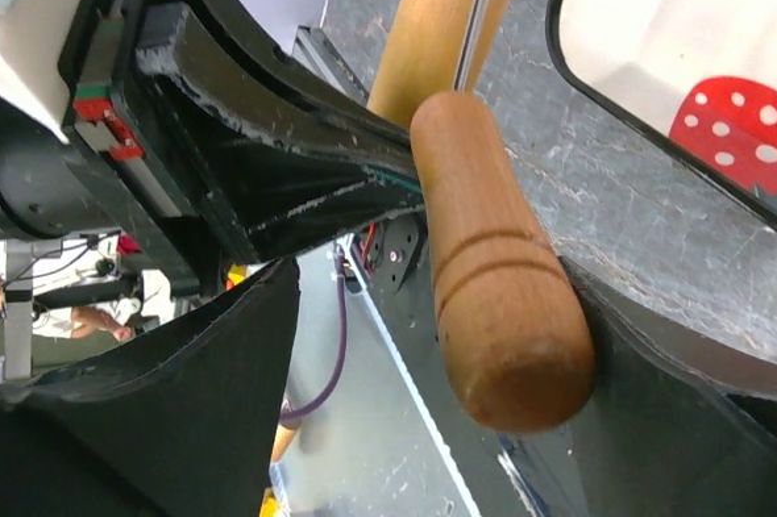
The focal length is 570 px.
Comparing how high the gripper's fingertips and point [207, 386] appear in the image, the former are higher.
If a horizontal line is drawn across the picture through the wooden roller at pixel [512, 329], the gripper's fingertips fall above it.
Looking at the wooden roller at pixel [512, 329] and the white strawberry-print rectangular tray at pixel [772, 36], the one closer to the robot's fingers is the wooden roller.
